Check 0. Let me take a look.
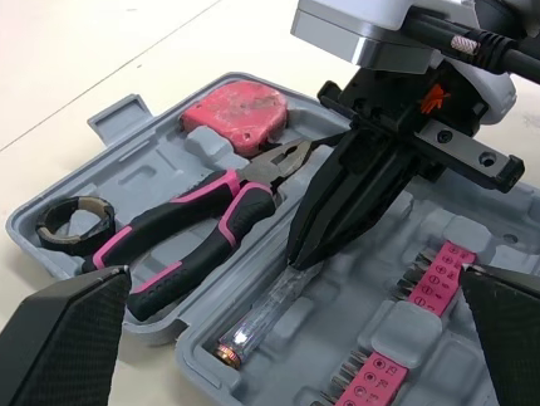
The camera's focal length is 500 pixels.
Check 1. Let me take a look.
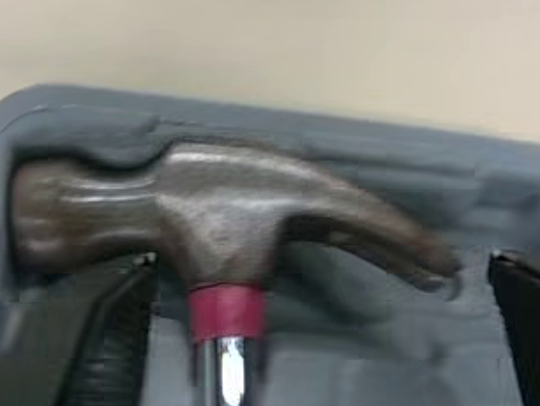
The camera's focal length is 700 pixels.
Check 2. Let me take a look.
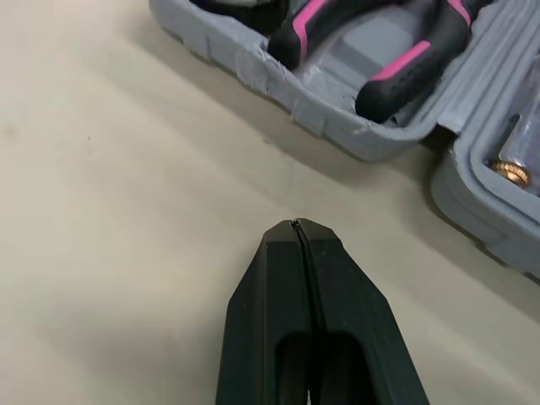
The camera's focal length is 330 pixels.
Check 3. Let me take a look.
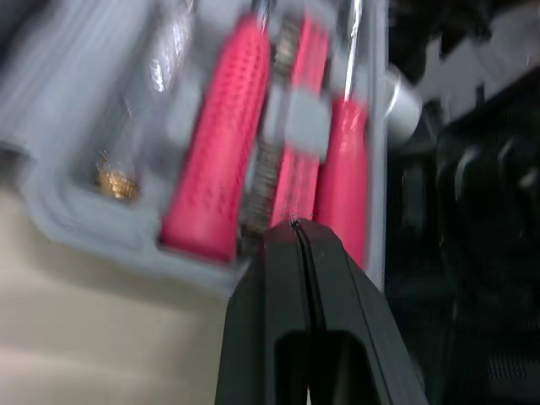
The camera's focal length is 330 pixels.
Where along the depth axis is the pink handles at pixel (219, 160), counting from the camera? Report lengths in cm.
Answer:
10.5 centimeters
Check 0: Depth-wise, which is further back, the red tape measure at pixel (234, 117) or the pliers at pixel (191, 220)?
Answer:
The red tape measure
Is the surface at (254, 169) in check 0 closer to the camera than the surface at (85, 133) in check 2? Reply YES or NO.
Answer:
NO
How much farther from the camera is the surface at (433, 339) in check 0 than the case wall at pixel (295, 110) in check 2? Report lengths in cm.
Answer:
9.7 centimeters
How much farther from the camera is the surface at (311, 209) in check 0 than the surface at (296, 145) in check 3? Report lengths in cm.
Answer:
11.6 centimeters
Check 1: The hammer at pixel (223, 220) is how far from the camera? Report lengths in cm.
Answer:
12.5 centimeters
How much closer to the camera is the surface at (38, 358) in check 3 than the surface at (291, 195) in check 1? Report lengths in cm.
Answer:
3.4 centimeters
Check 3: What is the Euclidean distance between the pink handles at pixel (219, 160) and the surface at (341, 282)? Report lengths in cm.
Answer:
5.8 centimeters
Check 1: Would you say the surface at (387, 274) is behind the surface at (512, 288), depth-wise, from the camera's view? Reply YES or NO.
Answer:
YES
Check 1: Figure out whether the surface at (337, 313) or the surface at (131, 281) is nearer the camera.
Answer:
The surface at (131, 281)
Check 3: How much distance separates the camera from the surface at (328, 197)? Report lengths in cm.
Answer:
12.0 centimeters
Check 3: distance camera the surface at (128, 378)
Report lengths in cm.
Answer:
10.1 centimeters
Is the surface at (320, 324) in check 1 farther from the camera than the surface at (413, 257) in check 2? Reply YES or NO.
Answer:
YES
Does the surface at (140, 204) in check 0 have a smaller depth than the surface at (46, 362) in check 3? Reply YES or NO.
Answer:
NO
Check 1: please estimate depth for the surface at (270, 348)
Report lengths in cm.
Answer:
12.3 centimeters
